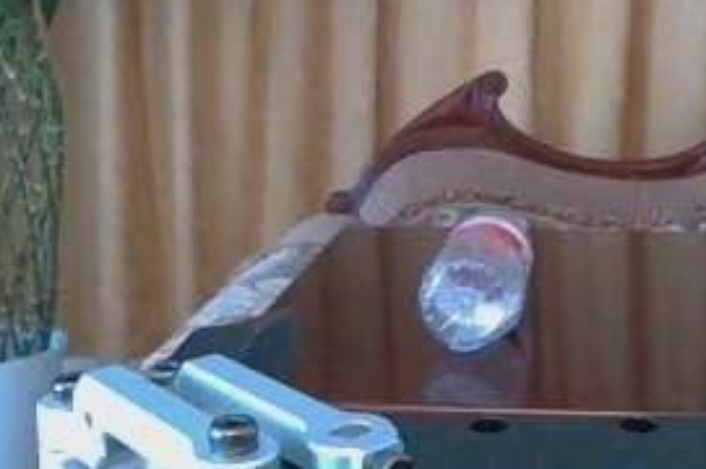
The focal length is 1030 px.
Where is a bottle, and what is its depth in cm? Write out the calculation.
Position in the image: (475, 280)
Edge pixels: (475, 217), (475, 350)
Span in the image = 350 - 217 = 133 px
Actual span ≈ 8.4 cm
Depth = focal length * actual span / span in the image = 1030 * 8.4 / 133 = 65.1 cm
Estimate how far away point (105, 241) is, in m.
2.697
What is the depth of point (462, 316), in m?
0.630
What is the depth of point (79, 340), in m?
2.720
